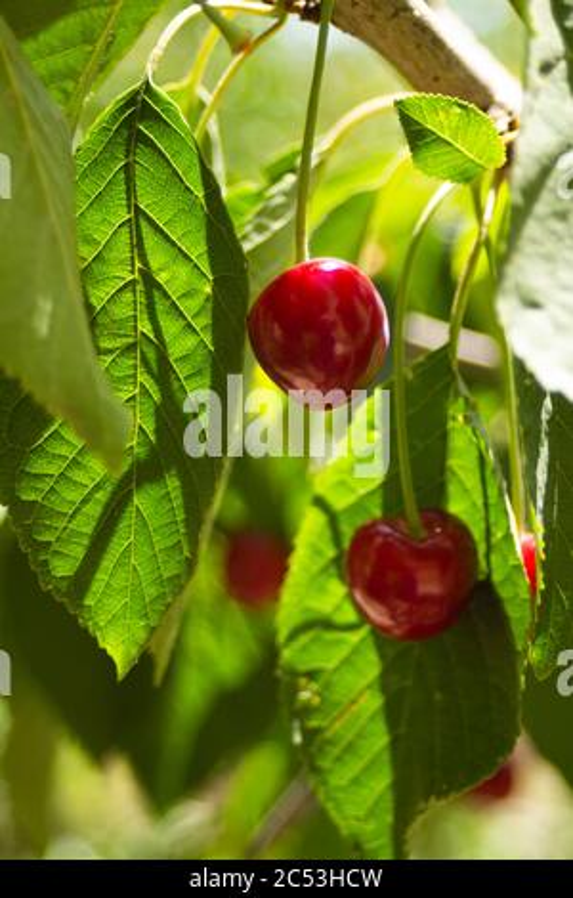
the red cherry near (319, 329) span across (cm) = 2.0
proximity winner the red cherry near (319, 329) vs the green leaf near (379, 681) = red cherry
the green leaf near (379, 681) long side (cm) = 8.5
